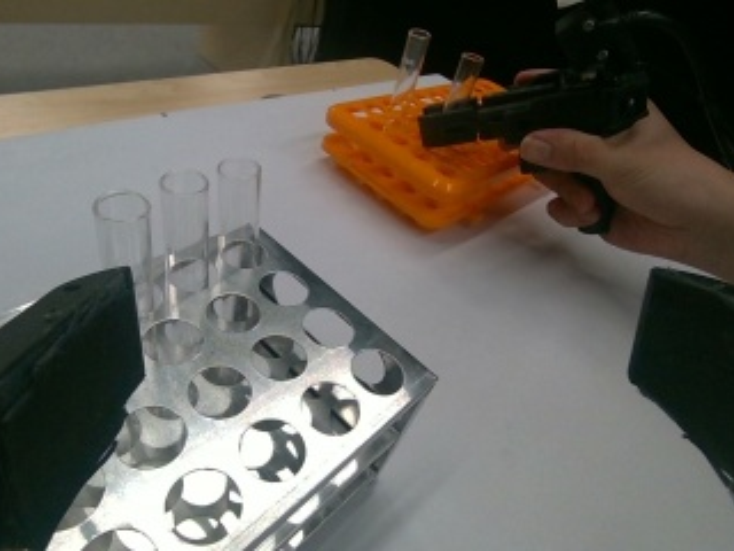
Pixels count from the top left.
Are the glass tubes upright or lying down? The glass tubes are standing upright.
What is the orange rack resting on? It is resting on the white surface of the table.
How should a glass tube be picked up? Grip gently near the top and lift straight up.
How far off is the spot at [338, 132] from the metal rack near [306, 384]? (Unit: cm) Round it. 26 cm
